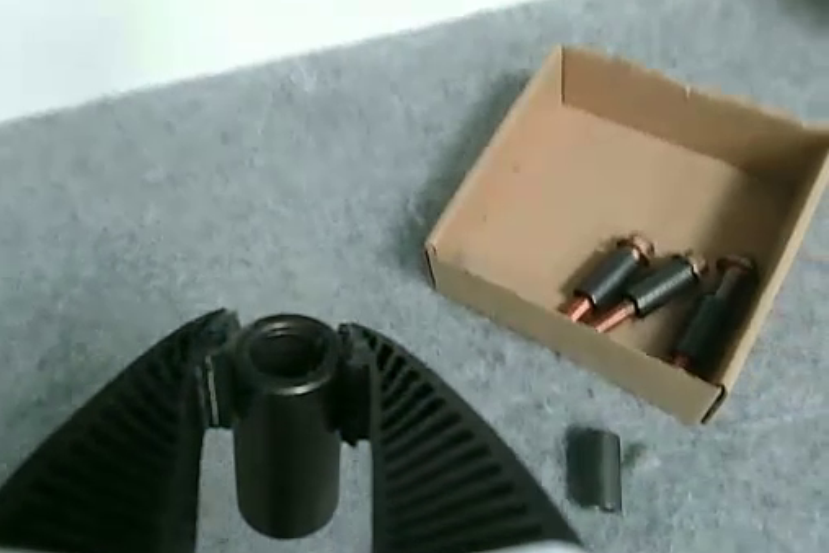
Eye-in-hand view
I'm about to grab the loose sleeve at (593, 468). How wide is it?
Answer: roughly 2.5 centimetres
the depth at the loose sleeve at (593, 468)?
Answer: roughly 34.1 centimetres
What is the true length of the loose sleeve at (593, 468), not its size in pixels?
Answer: roughly 3.5 centimetres
Using depth, how far is the black sleeve at (283, 446) from the open-topped cardboard box at (536, 315)?
Answer: roughly 27.6 centimetres
Next: the black sleeve at (283, 446) or the open-topped cardboard box, which is closer to the camera?
Answer: the black sleeve
